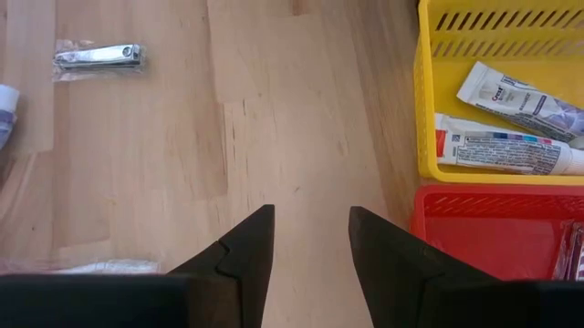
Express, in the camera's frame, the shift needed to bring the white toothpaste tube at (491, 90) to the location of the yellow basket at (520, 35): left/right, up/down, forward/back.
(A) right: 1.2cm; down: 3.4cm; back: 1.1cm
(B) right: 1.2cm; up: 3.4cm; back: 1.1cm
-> (B)
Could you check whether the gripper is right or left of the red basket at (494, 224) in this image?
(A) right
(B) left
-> (B)
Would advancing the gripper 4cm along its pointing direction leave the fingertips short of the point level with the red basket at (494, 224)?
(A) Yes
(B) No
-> (A)
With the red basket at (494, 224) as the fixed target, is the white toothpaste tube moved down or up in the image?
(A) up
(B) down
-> (B)
